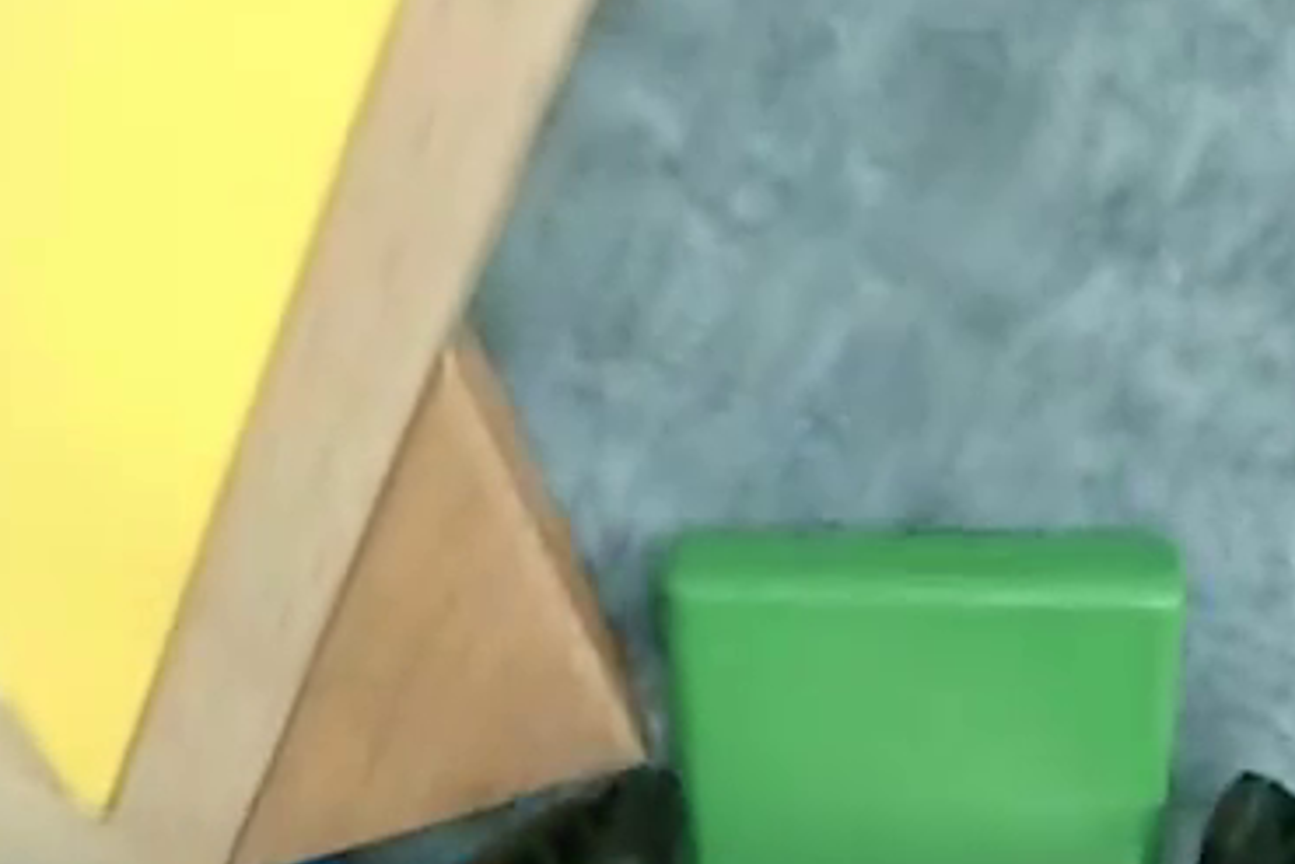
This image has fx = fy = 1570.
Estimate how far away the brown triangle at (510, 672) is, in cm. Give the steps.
Real size ≈ 2.3 cm
Edge pixels: (340, 602), (641, 727)
Apparent size = √((641 − 340)² + (727 − 602)²) = 326 px
Distance from the camera = focal length × real size ÷ apparent size = 1570 × 2.3 ÷ 326 = 11.1 cm
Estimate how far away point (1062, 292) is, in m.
0.106
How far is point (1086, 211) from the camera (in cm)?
10.4
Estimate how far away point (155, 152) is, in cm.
9.5
